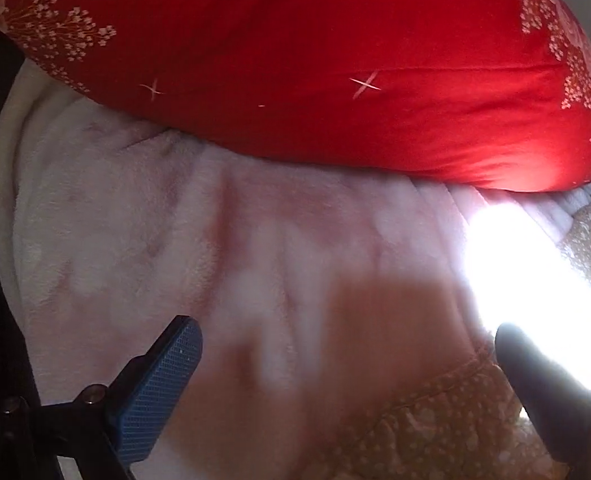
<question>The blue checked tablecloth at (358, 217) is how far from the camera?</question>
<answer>I'd need a view that shows the blue checked tablecloth, and this one doesn't.</answer>
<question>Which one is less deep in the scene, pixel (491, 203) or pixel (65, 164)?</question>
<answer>pixel (65, 164)</answer>
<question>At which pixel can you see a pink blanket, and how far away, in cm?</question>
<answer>(182, 245), 18.7cm</answer>
